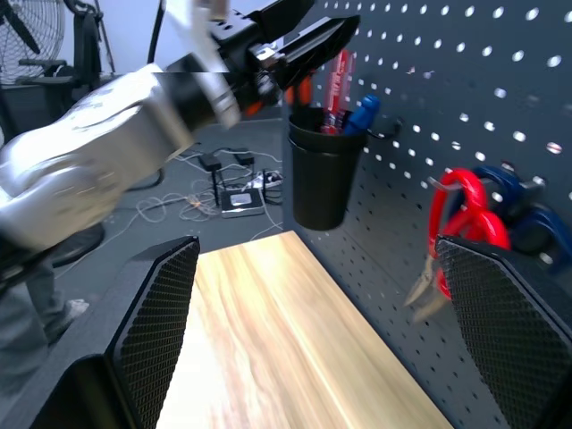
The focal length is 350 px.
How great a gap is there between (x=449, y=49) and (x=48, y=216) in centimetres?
29.2

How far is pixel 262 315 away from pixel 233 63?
35.2 cm

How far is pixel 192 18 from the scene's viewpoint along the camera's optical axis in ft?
0.669

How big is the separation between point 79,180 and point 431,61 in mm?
264

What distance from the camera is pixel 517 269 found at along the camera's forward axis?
75 millimetres

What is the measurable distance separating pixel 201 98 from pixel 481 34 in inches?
7.44

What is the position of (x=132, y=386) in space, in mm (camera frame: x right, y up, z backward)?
(-27, -31, -62)

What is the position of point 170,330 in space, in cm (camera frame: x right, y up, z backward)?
(-2.5, -2.6, -7.9)

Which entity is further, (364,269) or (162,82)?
(364,269)

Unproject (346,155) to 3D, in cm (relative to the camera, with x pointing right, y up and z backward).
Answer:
(5.7, 5.1, -31.2)

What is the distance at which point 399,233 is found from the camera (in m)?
0.361

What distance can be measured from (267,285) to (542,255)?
38.1cm

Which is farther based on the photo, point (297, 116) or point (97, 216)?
point (297, 116)

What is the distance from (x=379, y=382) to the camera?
1.300 ft

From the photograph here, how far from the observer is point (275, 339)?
1.485 ft

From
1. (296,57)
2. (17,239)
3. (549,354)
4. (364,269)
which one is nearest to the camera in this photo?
(549,354)

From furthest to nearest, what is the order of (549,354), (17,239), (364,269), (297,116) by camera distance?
1. (364,269)
2. (297,116)
3. (17,239)
4. (549,354)

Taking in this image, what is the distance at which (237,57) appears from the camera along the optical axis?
232 millimetres

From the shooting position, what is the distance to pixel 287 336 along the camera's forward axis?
45.6 centimetres

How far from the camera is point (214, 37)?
0.731ft

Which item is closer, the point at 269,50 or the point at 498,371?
the point at 498,371

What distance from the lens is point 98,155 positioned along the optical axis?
0.203 m

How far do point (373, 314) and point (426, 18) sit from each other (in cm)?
34.2
